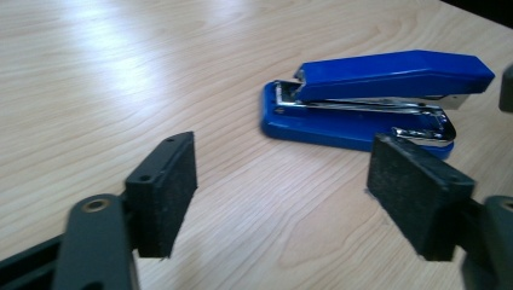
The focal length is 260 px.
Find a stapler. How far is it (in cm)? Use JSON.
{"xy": [368, 96], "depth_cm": 15.7}
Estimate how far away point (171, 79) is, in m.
0.20
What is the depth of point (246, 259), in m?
0.12
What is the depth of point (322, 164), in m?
0.16
